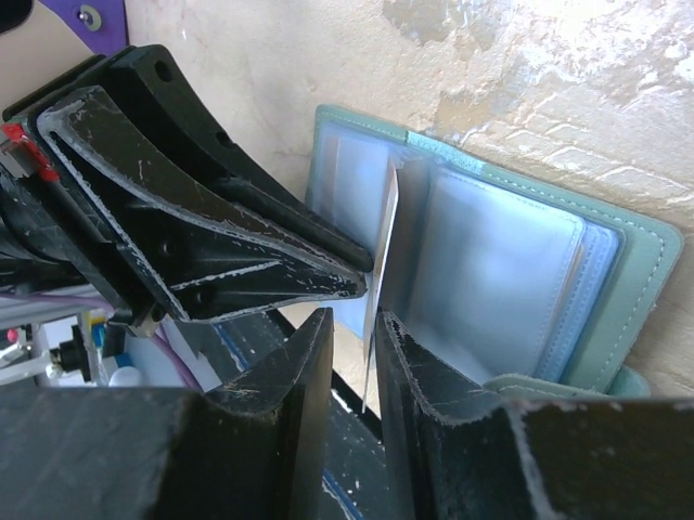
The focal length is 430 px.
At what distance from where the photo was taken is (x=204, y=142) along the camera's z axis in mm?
167

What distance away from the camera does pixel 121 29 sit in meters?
0.41

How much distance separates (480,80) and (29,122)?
13.9 centimetres

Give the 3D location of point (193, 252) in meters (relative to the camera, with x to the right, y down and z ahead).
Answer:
(-0.065, -0.006, 0.171)

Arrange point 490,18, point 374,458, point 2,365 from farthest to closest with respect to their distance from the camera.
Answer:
point 2,365 → point 374,458 → point 490,18

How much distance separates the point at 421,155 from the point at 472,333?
7.0cm

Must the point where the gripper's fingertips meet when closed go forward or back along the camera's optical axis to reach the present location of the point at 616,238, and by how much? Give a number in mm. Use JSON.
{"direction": "back", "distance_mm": 34}

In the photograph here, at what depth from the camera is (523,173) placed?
5.37 inches

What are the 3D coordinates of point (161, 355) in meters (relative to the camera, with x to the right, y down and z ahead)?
(-0.240, 0.110, 0.522)

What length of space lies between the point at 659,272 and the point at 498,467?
0.356ft

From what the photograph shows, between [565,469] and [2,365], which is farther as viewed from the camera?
[2,365]

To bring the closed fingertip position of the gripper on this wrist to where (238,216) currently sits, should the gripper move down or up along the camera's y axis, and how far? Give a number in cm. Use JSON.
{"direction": "up", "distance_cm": 3.7}

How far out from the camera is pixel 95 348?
1.40 m

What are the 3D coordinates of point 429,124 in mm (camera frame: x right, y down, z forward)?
(28, -54, 161)

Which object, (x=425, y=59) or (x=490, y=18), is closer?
(x=490, y=18)

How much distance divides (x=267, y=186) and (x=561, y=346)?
0.12 m

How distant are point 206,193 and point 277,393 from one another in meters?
0.10

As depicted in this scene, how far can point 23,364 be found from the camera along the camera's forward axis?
1.39 meters

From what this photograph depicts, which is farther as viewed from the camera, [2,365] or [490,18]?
[2,365]

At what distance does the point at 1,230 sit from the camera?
6.89 inches

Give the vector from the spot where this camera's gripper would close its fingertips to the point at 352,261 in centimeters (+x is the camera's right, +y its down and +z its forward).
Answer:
(0.0, -2.0, 3.7)

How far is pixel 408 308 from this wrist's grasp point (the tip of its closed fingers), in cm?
4.0

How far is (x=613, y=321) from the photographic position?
121mm

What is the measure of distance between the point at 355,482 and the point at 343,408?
45 mm

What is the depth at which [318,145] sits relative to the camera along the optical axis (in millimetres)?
209

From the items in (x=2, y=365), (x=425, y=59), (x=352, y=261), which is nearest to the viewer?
(x=425, y=59)

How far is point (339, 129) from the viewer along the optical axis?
0.644 feet
